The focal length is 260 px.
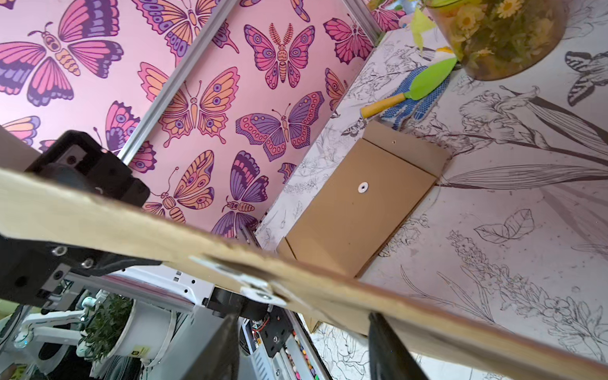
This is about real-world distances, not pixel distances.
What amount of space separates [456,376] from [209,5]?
831mm

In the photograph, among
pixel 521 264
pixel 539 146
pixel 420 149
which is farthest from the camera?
pixel 420 149

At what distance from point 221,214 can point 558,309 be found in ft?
2.51

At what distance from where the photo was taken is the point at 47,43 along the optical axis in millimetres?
546

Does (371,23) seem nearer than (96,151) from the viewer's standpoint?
No

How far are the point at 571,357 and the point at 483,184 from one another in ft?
1.23

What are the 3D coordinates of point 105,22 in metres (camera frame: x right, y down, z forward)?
(-0.446, -0.351, 0.574)

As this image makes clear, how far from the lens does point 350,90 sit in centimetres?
78.7

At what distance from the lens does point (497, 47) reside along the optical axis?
40.4cm

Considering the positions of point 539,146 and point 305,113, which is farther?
point 305,113

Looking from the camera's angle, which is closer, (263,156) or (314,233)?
(314,233)

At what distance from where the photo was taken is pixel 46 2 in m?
0.53

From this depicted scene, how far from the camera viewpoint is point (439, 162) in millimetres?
451

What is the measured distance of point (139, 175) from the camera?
70.1 centimetres

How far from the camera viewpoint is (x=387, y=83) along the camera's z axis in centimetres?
67.0

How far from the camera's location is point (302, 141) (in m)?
0.88

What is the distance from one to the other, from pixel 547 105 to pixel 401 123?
236 millimetres

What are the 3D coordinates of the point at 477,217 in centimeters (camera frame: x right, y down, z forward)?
(24.5, 3.6, 37.8)

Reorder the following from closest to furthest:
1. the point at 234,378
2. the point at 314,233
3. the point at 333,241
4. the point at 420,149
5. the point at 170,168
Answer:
the point at 234,378
the point at 420,149
the point at 333,241
the point at 314,233
the point at 170,168

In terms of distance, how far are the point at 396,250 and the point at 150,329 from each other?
2.611 ft

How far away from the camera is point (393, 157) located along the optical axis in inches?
21.07

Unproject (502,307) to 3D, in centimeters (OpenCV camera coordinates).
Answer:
(23.3, 12.8, 31.7)

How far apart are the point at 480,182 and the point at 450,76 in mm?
244
